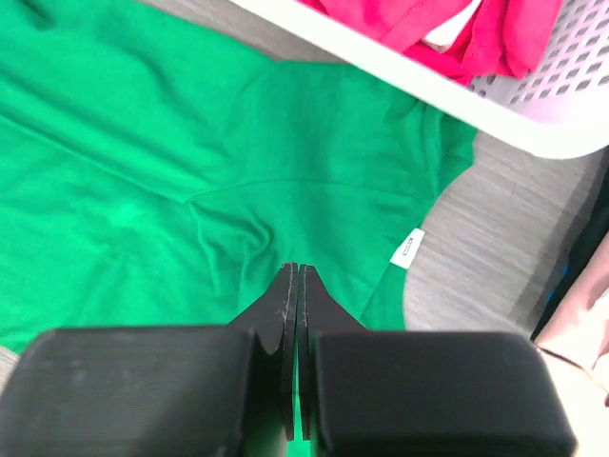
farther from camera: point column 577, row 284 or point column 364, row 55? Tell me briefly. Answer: The more distant is point column 577, row 284.
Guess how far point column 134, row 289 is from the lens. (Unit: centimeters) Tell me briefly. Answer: The camera is 31.0 cm from point column 134, row 289.
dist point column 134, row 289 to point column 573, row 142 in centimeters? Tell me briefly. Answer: Straight line: 31.7 cm.
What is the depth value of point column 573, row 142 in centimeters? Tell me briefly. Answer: Looks like 17.8 cm.
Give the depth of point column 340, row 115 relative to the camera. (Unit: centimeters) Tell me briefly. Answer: Estimated at 28.7 cm.
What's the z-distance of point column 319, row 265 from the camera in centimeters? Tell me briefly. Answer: I'd estimate 28.8 cm.
